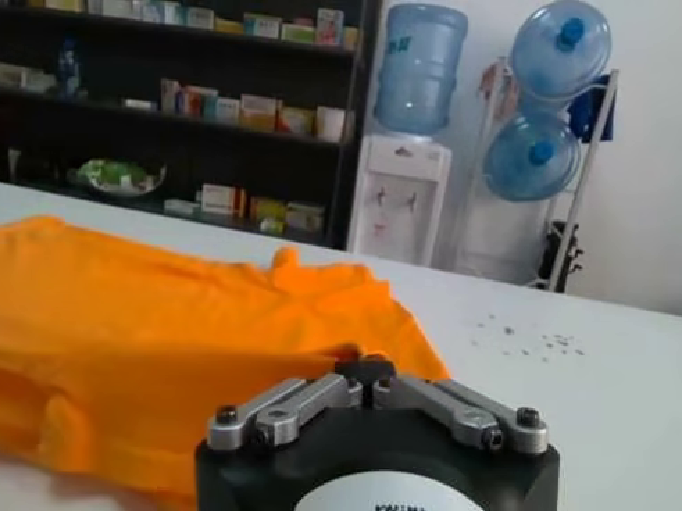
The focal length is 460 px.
Please compare pixel (513, 90) and pixel (168, 292) and say which is nearer to the camera.
[a] pixel (168, 292)
[b] pixel (513, 90)
Answer: [a] pixel (168, 292)
For pixel (385, 124) and pixel (299, 202), whose distance to the camera is larger?
[a] pixel (385, 124)
[b] pixel (299, 202)
Answer: [b] pixel (299, 202)
Could you estimate how far pixel (411, 89) is from the camera?
[a] 6.23 meters
[b] 12.73 meters
[c] 3.05 meters
[d] 1.49 meters
Answer: [d] 1.49 meters
